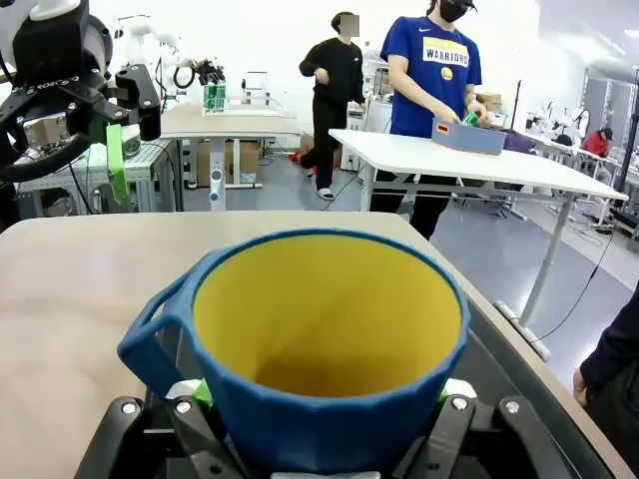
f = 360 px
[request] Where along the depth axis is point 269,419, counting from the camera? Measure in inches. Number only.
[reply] 2.7
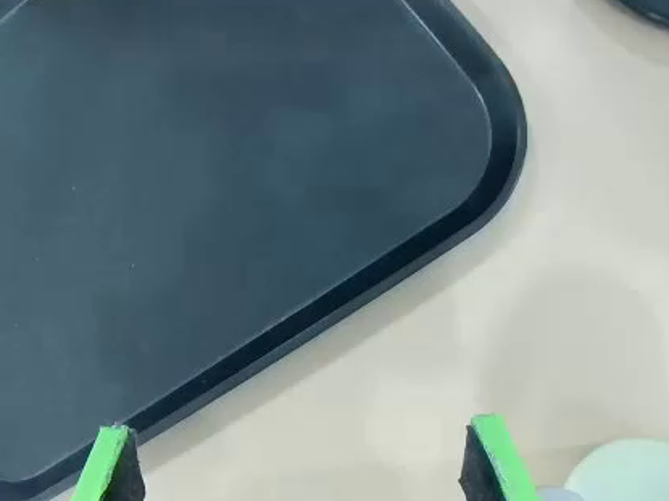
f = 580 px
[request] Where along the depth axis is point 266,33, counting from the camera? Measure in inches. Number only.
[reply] 10.9
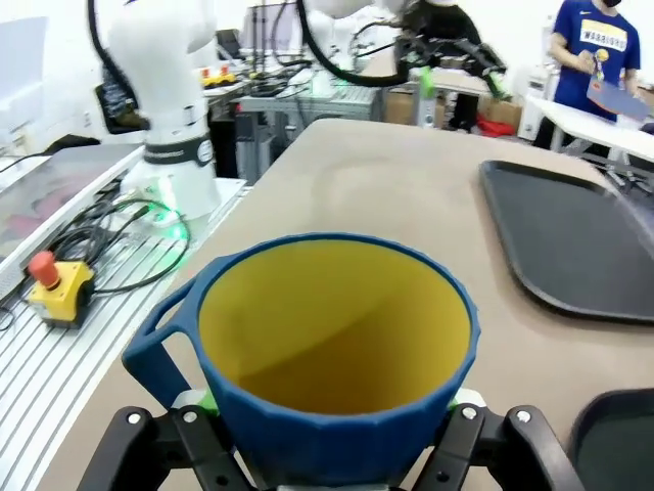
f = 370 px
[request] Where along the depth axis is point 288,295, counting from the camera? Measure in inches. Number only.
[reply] 4.9
